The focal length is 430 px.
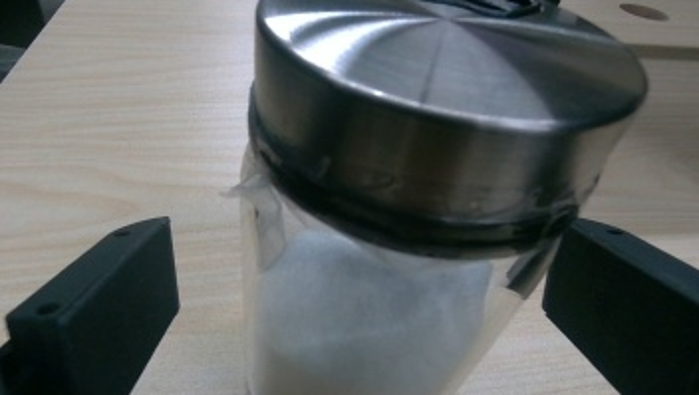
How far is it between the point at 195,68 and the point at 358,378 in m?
0.229

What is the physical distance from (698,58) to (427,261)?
0.463m

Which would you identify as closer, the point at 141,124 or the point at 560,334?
the point at 560,334

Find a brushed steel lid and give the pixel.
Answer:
(441,58)

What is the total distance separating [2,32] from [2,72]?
0.251 m

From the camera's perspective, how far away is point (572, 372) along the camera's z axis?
0.483 ft

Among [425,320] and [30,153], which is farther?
[30,153]

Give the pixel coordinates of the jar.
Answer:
(402, 253)

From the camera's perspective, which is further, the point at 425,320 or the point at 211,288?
the point at 211,288

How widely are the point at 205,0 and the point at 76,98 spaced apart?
0.528 feet

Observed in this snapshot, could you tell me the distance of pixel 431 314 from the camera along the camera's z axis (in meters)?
0.075

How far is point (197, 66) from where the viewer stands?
259 mm

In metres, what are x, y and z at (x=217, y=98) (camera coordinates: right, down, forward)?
(-0.074, -0.055, 0.236)

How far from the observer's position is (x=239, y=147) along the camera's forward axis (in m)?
0.207

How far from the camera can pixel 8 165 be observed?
174 mm

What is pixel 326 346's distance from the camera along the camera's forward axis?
80mm

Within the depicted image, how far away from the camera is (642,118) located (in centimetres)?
29.4

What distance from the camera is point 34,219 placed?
0.157 metres

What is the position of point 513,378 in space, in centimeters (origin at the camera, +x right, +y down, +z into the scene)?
(5.3, 5.9, 14.2)
